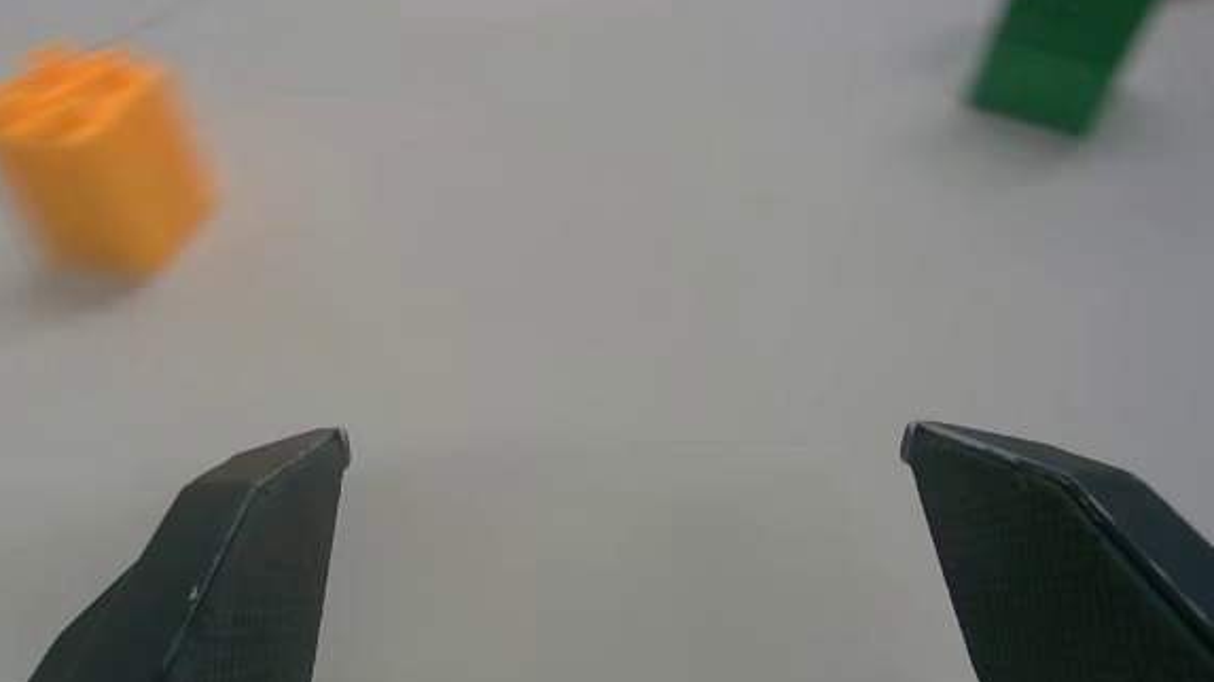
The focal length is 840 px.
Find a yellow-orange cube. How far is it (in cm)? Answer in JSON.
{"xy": [96, 157], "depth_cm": 17.7}
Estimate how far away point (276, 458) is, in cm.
8.5
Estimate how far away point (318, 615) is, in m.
0.089
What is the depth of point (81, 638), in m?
0.061
